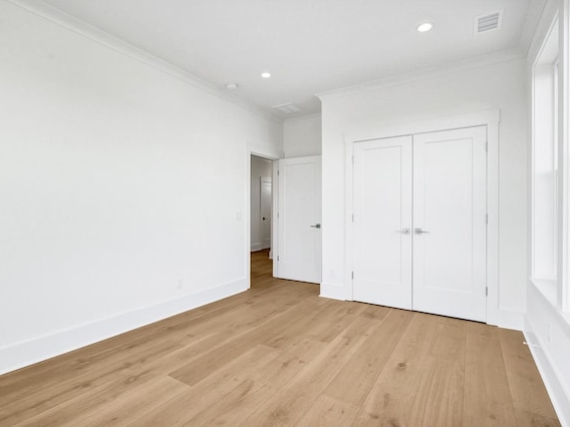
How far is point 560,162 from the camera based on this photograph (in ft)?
6.28

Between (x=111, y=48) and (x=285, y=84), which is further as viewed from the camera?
(x=285, y=84)

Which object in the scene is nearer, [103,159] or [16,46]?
[16,46]

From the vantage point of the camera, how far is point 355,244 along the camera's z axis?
4063 millimetres

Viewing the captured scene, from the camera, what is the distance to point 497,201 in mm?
3232

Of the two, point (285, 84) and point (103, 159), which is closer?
point (103, 159)

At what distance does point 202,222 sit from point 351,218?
196cm

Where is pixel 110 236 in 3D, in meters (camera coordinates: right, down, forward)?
(-1.67, 0.22, 2.86)

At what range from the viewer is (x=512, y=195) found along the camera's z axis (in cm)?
316

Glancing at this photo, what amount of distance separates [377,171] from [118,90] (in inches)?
120

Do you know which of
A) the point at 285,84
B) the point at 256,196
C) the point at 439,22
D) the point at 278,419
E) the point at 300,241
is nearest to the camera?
the point at 278,419

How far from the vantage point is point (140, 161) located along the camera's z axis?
3142 millimetres

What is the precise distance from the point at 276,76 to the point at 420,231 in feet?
8.33

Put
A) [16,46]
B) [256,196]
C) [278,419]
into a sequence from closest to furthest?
1. [278,419]
2. [16,46]
3. [256,196]

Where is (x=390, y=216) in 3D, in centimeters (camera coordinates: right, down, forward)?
(131, 3, 382)

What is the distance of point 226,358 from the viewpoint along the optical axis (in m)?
2.47

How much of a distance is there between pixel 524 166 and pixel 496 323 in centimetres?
163

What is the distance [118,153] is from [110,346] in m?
1.79

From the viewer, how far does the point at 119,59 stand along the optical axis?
9.65 ft

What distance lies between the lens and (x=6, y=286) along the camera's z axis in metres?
2.20

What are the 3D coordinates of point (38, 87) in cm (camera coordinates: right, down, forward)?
(-196, -100, 237)

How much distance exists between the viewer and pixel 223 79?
3.77 metres

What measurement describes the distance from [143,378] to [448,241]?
129 inches
